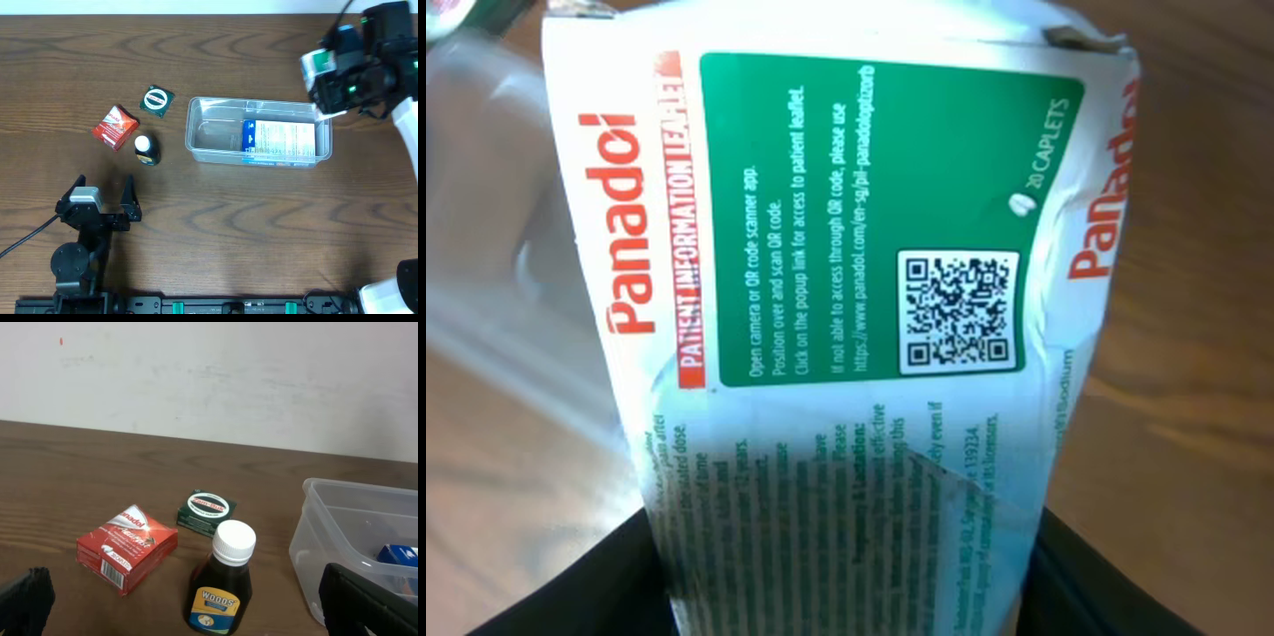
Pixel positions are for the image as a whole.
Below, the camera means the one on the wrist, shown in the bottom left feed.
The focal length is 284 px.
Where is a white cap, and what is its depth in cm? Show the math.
Pixel: (234, 542)
Edges: (226, 564), (240, 521)
Apparent size = √((240 − 226)² + (564 − 521)²) = 45 px
Real size ≈ 3.4 cm
Distance = focal length × real size / apparent size = 284 × 3.4 / 45 = 21.5 cm
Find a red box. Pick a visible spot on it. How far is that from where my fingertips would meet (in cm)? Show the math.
Where the fingertips would meet: at (177, 579), depth ≈ 9.5 cm
Red box: at (127, 546), depth ≈ 28.5 cm
Forward = object depth − fingertip depth = 28.5 − 9.5 = 19.0 cm
Right of the fingertips ≈ -5.2 cm
Down from the fingertips ≈ 3.4 cm
Total distance = √(forward² + right² + down²) = √(19.0² + (-5.2)² + 3.4²) = 20.0 cm
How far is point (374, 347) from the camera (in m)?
0.52
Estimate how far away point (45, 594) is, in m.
0.09
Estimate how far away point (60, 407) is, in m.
0.59
